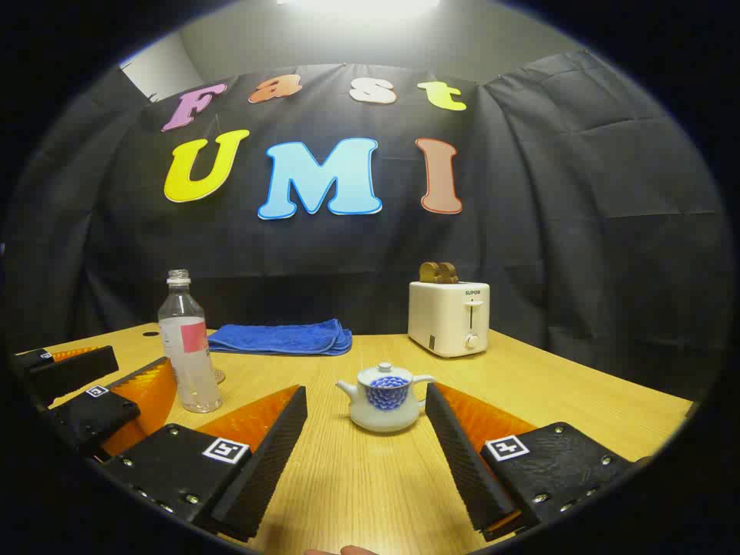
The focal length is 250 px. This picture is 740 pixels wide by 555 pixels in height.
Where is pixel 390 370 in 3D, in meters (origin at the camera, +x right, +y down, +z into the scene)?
(0.022, 0.110, 0.242)

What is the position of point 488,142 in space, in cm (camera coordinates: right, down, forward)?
(46.5, -59.8, 75.1)

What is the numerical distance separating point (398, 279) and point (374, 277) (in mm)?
68

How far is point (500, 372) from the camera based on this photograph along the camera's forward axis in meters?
0.360

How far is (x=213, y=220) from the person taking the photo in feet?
2.001

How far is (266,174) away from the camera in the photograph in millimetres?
640

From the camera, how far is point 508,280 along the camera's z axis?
0.708m

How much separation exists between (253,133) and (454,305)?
85.5cm

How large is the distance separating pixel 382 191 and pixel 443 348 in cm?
51.3

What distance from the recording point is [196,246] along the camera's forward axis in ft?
1.968

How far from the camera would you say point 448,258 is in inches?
28.22

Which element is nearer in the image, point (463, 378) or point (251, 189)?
point (463, 378)

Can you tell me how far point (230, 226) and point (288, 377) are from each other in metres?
0.514

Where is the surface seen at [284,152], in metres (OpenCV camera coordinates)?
(-0.267, -0.450, 0.653)

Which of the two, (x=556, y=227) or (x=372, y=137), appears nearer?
(x=556, y=227)

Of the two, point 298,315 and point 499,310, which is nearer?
point 298,315

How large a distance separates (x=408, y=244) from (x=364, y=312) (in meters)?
0.249

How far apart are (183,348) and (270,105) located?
97.3 centimetres

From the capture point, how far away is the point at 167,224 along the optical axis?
567 millimetres

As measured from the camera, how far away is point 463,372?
380 mm

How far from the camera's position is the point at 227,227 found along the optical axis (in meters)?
0.618
